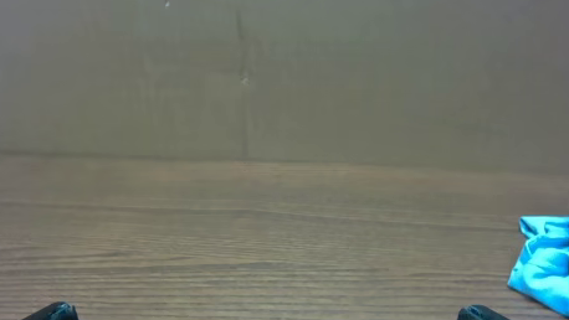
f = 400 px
1. hey which is further back, the spot at pixel [390, 211] or the light-blue tee at [543, 266]
spot at pixel [390, 211]
2. Compare the spot at pixel [67, 123] with the spot at pixel [357, 254]: which one is closer to the camera?
spot at pixel [357, 254]
3. Of the spot at pixel [312, 84] and the spot at pixel [198, 288], which is a longer way from the camera?
spot at pixel [312, 84]
4. Say the depth of the spot at pixel [413, 298]. I need it in cm. Number only.
36.3
